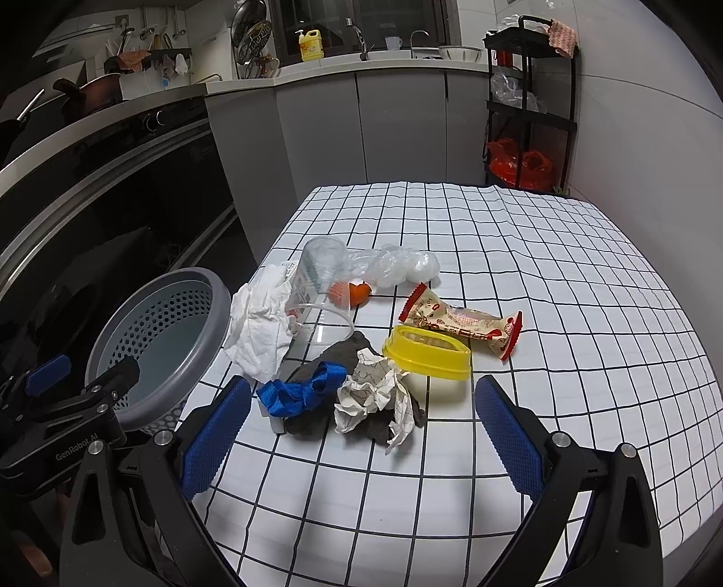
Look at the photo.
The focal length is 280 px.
- In terms of depth, which comes first from the camera: pixel column 428, row 106 or pixel column 201, row 261?
- Pixel column 201, row 261.
- Need the closer of pixel column 496, row 413 and pixel column 308, row 203 to the camera.
- Pixel column 496, row 413.
- In this photo, does pixel column 543, row 304 lie less than 20cm from the point the shot was taken from? Reply YES or NO.
- NO.
- Range to pixel column 205, row 216, in centimetres?
- About 63.5cm.
- How far does pixel column 179, row 377 lie from the point of view of this shot, in centimetres?
- About 22.6cm.
- If you stretched a string from pixel column 496, row 413 straight to pixel column 201, row 261, how long would it be, in centimetres?
- About 74.7cm.
